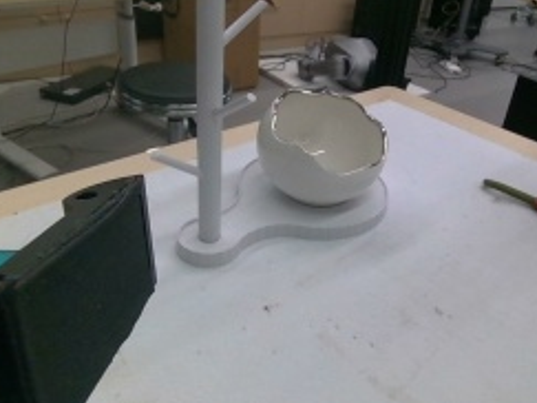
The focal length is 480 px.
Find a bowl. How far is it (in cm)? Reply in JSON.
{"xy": [321, 142], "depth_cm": 54.0}
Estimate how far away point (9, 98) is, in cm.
218.3
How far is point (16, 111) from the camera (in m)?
2.079
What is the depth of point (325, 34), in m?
3.580
